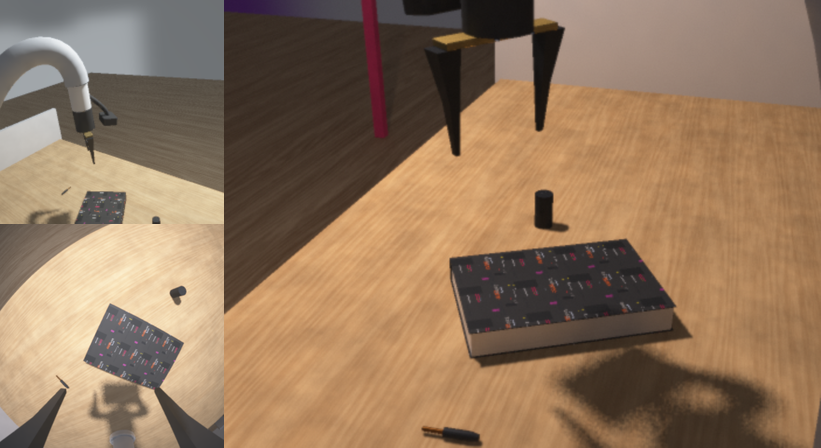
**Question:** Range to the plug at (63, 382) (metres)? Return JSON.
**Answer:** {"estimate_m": 0.297}

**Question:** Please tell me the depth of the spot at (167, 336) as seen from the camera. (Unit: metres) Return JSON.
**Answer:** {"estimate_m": 0.268}

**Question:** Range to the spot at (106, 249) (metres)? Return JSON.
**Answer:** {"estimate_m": 0.261}

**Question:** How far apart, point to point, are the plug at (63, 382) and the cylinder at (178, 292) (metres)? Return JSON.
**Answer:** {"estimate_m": 0.357}

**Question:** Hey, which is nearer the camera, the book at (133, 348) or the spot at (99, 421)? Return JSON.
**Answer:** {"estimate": "book at (133, 348)"}

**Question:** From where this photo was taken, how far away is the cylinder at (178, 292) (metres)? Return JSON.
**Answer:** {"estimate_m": 0.242}

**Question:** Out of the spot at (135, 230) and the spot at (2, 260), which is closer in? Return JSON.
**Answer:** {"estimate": "spot at (135, 230)"}

